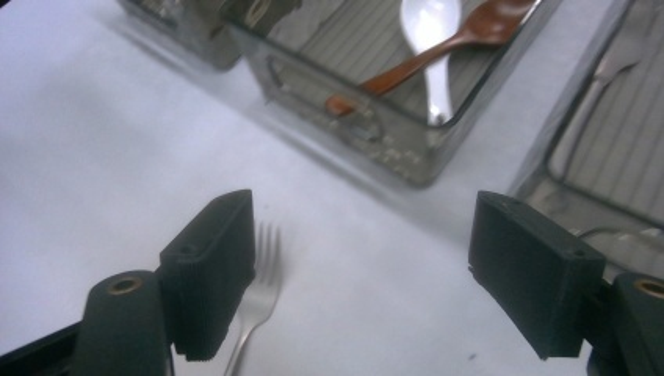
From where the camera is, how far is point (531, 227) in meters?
0.08

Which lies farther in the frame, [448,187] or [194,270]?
[448,187]

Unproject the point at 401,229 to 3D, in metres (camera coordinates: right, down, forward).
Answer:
(0.044, 0.026, 0.216)

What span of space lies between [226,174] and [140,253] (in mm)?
80

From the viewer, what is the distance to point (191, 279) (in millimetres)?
65

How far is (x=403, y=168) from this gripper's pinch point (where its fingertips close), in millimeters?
105

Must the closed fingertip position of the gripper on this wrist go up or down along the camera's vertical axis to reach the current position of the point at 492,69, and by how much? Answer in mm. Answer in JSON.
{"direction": "up", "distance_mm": 63}

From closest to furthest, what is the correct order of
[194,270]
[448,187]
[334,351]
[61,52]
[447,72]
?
[194,270] → [334,351] → [448,187] → [447,72] → [61,52]

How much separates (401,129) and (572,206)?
0.262 feet

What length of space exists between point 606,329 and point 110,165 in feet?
1.01

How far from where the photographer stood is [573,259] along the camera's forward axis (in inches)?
2.55

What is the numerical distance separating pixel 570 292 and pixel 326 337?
15.7cm

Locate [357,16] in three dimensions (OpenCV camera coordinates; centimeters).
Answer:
(2.2, -14.3, 28.3)

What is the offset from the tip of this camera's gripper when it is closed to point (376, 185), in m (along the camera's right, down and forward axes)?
(0.021, -0.008, 0.116)

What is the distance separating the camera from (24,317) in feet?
0.75

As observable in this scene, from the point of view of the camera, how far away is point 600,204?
5.13 inches

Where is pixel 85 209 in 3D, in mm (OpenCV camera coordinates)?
(-186, 16, 255)

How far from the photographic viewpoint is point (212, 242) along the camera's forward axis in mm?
71

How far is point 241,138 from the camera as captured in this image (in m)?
0.26

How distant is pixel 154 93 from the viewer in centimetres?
28.7

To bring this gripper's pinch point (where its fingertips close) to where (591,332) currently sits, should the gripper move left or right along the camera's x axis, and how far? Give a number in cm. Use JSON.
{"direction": "right", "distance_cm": 4.2}

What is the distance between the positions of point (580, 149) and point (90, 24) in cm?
43.4

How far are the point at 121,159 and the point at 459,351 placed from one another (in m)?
0.27

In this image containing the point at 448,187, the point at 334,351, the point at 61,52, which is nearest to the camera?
the point at 334,351

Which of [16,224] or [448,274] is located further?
[16,224]

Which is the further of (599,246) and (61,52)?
(61,52)

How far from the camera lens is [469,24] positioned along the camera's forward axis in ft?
0.80
